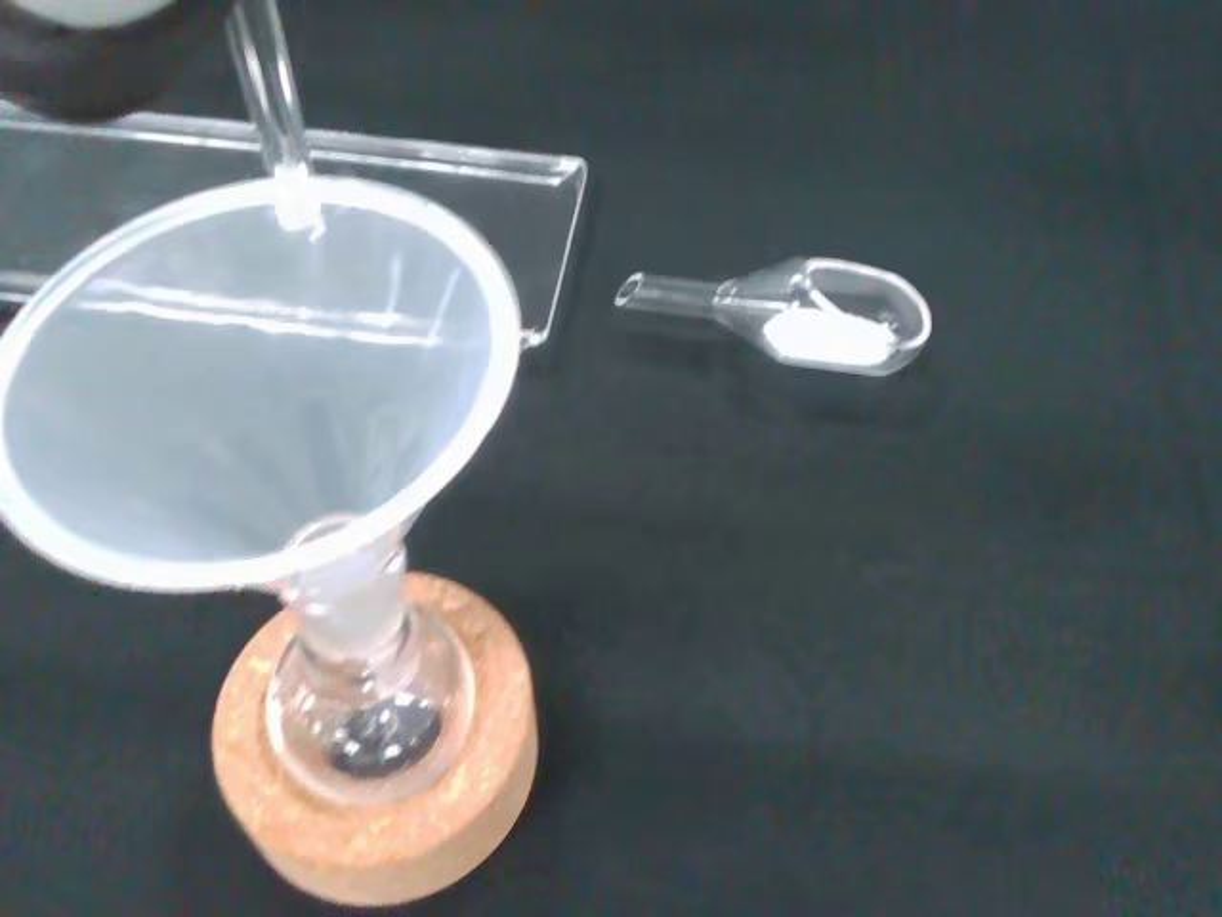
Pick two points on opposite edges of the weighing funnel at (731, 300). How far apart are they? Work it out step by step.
Actual span ≈ 10.8 cm
Endpoints: (623, 285), (930, 329)
Span in pixels = √((930 − 623)² + (329 − 285)²) = 310 px
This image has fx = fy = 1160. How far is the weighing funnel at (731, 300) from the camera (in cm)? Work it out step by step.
Depth = focal length × actual span / span in pixels = 1160 × 10.8 / 310 = 40.4 cm
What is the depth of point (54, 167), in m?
0.458
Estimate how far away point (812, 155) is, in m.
0.470
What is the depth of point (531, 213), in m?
0.447
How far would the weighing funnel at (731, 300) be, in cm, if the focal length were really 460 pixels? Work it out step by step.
Depth = focal length × actual span / span in pixels = 460 × 10.8 / 310 = 16.0 cm
